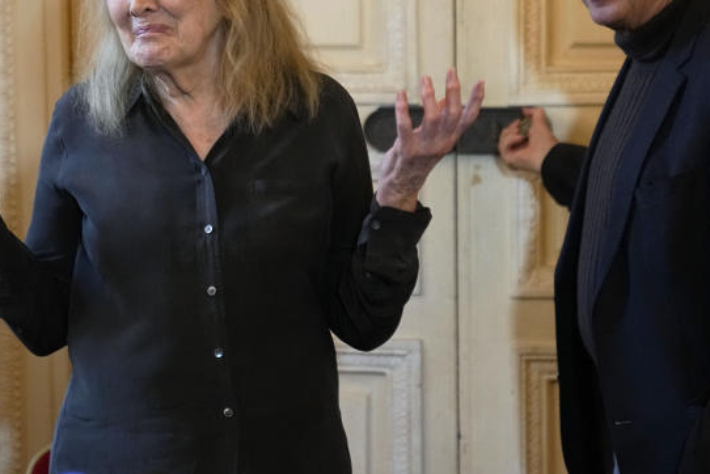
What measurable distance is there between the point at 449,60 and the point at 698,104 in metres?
0.91

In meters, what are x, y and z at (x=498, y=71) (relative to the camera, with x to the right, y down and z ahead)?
(0.29, -0.33, 2.45)

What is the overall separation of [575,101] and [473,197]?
11.0 inches

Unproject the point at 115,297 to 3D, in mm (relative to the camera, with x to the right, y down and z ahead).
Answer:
(-315, 80, 1596)

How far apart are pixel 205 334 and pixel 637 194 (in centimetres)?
61

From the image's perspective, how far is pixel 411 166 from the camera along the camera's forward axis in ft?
4.91

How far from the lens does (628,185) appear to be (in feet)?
5.47

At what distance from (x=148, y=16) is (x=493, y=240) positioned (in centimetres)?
112

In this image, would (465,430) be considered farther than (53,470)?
Yes

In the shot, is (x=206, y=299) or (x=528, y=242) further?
(x=528, y=242)

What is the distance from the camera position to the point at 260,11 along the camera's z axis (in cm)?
164

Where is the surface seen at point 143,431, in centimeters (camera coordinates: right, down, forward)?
(-27, 25, 156)

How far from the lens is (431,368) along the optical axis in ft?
8.33

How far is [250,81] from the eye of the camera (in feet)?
5.29

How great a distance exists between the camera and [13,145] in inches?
96.5

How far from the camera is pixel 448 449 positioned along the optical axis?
2.55 meters

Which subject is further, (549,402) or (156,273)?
(549,402)

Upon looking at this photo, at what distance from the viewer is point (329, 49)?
2.48 meters

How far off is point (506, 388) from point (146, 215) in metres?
1.17

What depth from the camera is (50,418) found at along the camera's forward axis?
101 inches

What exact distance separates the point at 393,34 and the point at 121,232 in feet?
3.39
